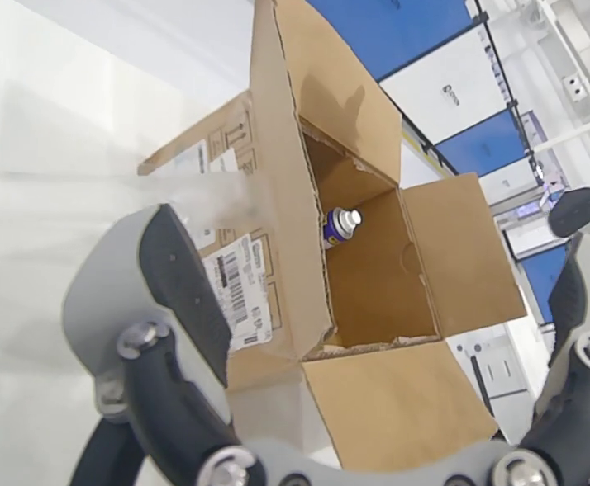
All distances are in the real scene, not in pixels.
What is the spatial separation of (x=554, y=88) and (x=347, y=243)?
6.250m

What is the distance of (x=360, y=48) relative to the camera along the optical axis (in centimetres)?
290.6

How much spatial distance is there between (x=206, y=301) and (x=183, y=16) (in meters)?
1.931

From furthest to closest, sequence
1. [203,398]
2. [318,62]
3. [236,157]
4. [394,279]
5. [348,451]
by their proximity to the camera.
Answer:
[394,279] → [318,62] → [236,157] → [348,451] → [203,398]

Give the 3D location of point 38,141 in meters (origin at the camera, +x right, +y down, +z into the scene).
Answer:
(-0.217, -0.087, 0.370)

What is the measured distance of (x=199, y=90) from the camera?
1.621m

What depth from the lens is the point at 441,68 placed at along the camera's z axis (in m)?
3.130

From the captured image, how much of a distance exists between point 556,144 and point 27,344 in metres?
6.488

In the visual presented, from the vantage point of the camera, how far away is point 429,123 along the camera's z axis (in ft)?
12.720

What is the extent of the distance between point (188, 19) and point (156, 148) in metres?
1.564

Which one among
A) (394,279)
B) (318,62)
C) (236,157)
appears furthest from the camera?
(394,279)

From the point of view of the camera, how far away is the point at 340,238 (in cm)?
50.7

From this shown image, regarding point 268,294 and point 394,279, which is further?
point 394,279

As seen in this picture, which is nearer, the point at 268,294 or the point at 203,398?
the point at 203,398

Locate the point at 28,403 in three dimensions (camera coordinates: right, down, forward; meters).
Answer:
(-0.179, 0.109, 0.305)

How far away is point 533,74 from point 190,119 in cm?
633.0

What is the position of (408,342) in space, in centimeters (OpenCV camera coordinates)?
(12.0, 10.6, 41.2)

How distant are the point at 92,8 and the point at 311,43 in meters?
1.273

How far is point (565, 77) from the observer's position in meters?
4.998

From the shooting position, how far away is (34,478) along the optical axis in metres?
0.292

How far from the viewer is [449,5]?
256.3cm

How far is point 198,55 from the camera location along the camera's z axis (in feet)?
5.560

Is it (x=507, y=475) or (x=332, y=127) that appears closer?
(x=507, y=475)
